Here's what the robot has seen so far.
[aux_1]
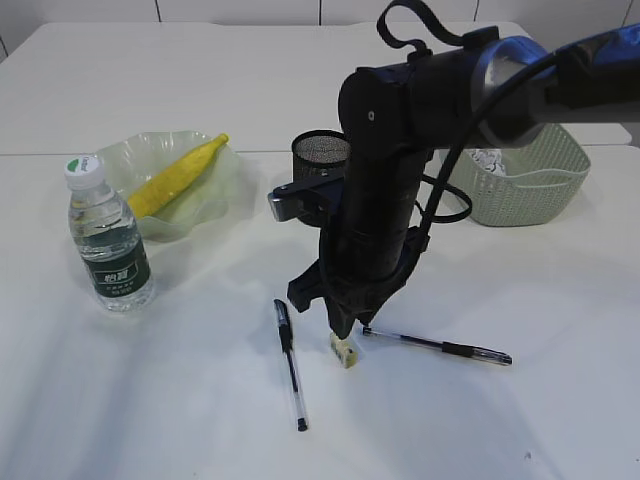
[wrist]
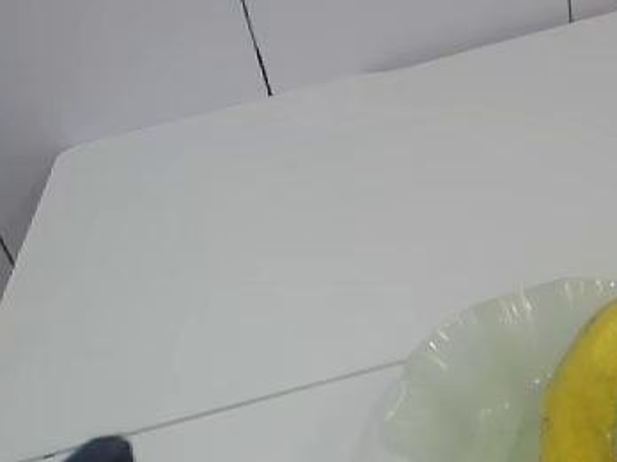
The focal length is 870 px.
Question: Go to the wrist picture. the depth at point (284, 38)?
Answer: 107 centimetres

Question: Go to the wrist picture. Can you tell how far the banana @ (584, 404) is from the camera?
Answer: 47 centimetres

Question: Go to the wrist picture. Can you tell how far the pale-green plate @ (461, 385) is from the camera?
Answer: 53 centimetres

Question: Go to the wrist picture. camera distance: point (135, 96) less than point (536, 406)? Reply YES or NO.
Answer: NO

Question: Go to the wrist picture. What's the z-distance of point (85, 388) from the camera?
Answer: 68 centimetres

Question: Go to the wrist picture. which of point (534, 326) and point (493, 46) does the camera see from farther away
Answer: Point (493, 46)

